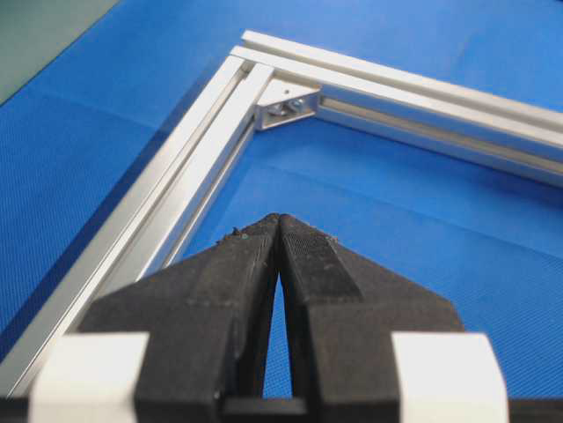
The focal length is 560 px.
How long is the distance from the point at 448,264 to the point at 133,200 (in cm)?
15.7

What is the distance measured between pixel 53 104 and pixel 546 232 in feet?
0.969

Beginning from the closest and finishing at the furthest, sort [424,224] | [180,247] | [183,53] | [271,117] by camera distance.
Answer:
[180,247] → [424,224] → [271,117] → [183,53]

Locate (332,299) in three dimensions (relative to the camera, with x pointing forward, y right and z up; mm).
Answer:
(78, 8, -13)

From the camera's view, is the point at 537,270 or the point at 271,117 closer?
the point at 537,270

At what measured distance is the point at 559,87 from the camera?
1.262 ft

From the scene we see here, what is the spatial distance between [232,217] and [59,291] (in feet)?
0.322

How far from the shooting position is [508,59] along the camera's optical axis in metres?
0.404

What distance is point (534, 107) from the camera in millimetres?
323

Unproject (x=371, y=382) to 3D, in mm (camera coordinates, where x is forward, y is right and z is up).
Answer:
(62, 11, -20)

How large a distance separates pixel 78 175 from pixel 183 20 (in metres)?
0.166

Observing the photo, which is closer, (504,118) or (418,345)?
(418,345)

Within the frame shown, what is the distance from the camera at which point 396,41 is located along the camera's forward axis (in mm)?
409

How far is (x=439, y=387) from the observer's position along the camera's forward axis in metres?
0.062

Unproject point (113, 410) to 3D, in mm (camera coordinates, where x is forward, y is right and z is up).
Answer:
(61, -17, -22)

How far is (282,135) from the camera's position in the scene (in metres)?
0.335

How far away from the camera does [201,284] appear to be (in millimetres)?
85

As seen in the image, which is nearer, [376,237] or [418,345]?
[418,345]

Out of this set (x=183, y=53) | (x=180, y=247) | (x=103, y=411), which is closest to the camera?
(x=103, y=411)

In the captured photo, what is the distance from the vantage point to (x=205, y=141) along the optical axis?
289 mm

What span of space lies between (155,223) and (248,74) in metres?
0.137

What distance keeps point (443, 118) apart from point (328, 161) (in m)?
0.069

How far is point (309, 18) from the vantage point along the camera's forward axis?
424mm
